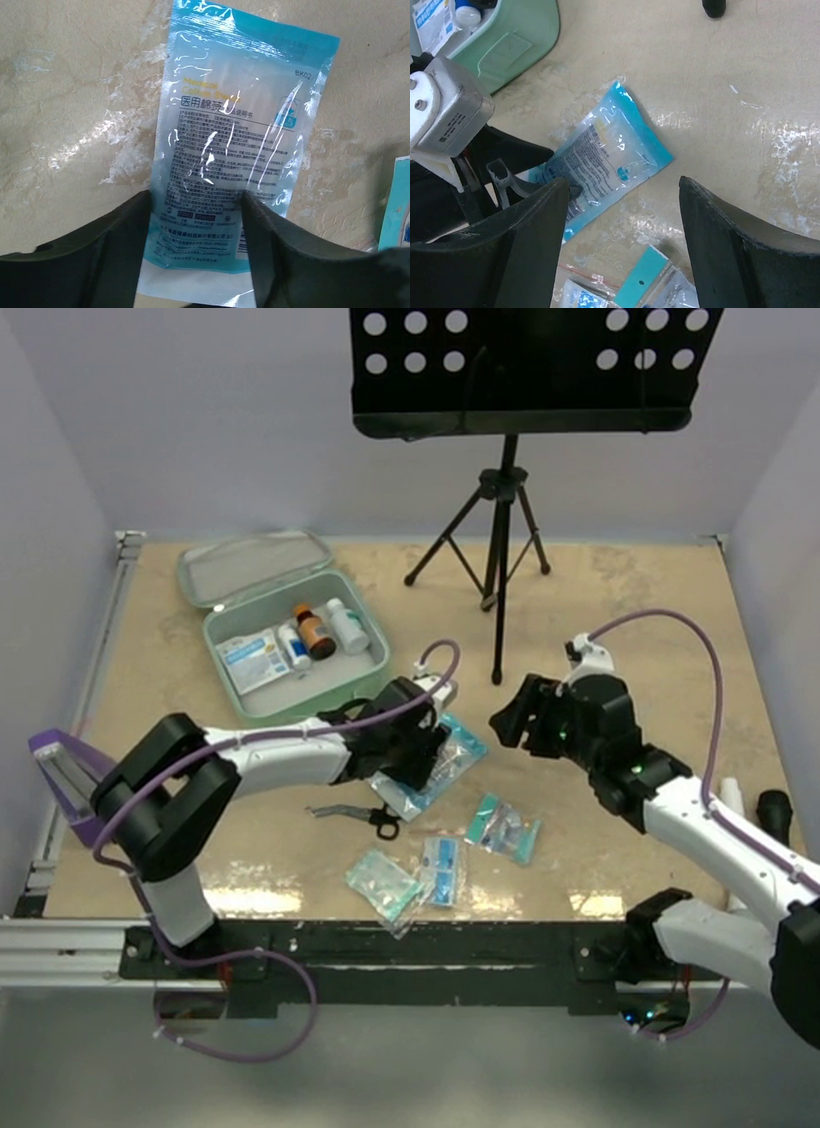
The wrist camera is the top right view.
Q: Is the blue packet at pixel <611, 152> less than 66 cm away from where the picture was taken? (Y/N)
A: Y
Q: How much distance separates the camera from the point at <666, 167>?
A: 26.5 cm
Q: What's the camera's distance to the point at <514, 58>?
A: 32.7 cm
